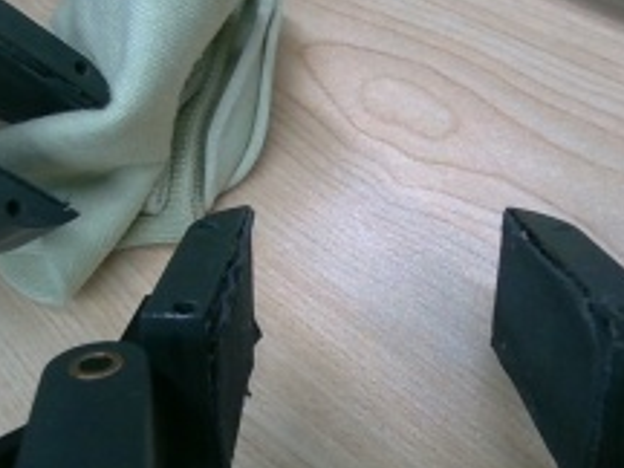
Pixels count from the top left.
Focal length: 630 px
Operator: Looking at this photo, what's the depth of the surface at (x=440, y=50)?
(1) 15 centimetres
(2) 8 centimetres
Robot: 1
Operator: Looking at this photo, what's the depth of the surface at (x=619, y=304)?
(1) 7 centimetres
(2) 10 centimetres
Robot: 1
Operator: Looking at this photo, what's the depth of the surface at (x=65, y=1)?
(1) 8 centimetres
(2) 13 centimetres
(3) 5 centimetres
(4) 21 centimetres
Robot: 2
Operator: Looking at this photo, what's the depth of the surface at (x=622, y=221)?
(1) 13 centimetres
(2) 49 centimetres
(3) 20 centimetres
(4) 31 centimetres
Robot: 1
